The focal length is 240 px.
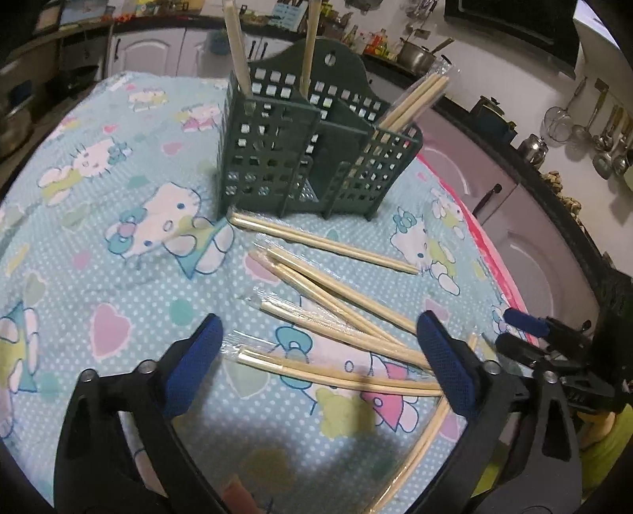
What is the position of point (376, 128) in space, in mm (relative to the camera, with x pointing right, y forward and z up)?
(49, 177, 101)

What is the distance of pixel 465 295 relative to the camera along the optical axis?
0.832 feet

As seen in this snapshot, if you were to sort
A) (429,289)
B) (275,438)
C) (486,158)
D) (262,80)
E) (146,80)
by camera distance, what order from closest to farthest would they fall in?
(275,438), (262,80), (429,289), (146,80), (486,158)

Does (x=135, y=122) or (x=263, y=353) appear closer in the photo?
(x=263, y=353)

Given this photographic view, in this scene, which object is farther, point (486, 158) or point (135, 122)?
point (486, 158)

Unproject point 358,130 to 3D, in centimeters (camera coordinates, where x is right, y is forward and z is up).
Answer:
(3.4, 17.6, 9.7)

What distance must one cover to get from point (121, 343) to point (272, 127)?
0.564 ft

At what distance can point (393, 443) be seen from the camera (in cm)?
12.2

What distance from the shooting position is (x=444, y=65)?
17.4 centimetres

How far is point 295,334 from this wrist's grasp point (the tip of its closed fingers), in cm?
3.4

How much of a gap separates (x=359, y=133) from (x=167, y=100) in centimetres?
36.8

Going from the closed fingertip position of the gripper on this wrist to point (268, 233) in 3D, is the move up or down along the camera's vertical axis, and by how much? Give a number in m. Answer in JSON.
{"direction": "up", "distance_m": 0.050}

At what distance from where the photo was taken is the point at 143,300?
12.6cm

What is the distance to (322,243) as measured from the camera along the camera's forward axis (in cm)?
21.2

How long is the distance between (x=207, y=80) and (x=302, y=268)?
54.8 centimetres

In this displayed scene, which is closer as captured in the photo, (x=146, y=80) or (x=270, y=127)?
(x=270, y=127)

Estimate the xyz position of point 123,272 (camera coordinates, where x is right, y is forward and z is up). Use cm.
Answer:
(-13.3, 13.0, -1.4)

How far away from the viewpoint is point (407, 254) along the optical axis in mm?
257

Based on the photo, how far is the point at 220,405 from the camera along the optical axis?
0.355 ft

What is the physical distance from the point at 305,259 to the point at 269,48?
1316 mm

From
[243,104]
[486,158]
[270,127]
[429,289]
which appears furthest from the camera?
[486,158]

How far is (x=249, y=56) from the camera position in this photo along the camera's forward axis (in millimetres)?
931

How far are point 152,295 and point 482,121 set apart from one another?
2.884ft

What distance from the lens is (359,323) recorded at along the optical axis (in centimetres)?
17.6

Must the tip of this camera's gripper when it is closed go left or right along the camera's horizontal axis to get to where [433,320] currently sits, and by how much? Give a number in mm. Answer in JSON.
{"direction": "right", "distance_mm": 55}

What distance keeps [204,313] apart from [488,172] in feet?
2.116

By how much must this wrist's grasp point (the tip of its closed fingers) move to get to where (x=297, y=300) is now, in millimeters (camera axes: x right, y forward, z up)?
(-13, 42, 0)
